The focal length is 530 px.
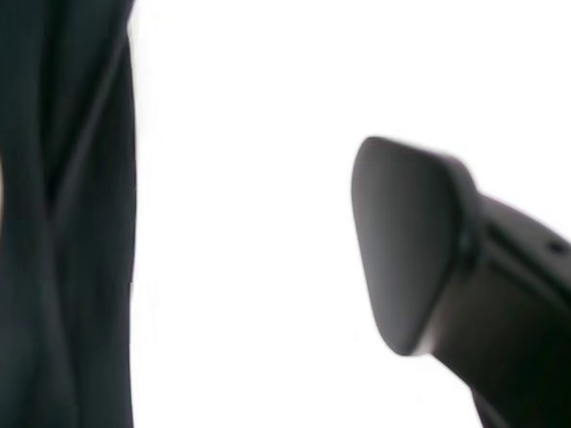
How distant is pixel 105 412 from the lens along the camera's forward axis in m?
0.188

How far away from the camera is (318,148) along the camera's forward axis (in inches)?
8.40

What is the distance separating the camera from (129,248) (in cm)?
19.4

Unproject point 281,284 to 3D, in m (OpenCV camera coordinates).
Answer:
(-0.003, 0.027, 0.205)

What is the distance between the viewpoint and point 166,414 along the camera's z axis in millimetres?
194

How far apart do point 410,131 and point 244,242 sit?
0.260 feet

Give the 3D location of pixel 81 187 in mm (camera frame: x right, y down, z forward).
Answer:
(-77, -10, 188)

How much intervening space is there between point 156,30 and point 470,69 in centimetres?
12.7

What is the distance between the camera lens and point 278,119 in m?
0.211

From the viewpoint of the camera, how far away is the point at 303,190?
21.1 centimetres

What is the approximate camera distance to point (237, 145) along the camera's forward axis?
0.207 meters

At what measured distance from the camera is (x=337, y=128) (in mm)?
216

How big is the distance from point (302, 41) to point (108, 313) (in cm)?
13.2

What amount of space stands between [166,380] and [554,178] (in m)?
0.171

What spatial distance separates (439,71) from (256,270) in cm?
10.9

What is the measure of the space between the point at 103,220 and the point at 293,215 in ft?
0.240

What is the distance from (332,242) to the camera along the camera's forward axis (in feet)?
0.693

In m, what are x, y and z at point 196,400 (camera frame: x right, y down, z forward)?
(-0.034, 0.070, 0.196)
